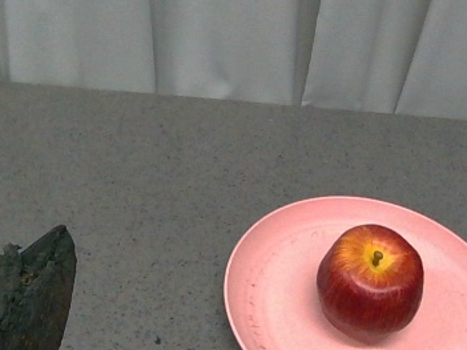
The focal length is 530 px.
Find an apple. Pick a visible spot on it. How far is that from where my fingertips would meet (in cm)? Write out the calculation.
Where the fingertips would meet: at (295, 243), depth ≈ 10.2 cm
Apple: at (370, 274), depth ≈ 37.7 cm
Forward = object depth − fingertip depth = 37.7 − 10.2 = 27.5 cm
Right of the fingertips ≈ 8.1 cm
Down from the fingertips ≈ 7.2 cm
Straight-line distance = √(forward² + right² + down²) = √(27.5² + 8.1² + 7.2²) = 29.6 cm
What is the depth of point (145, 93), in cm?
73.6
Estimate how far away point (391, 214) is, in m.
0.506
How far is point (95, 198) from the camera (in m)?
0.546
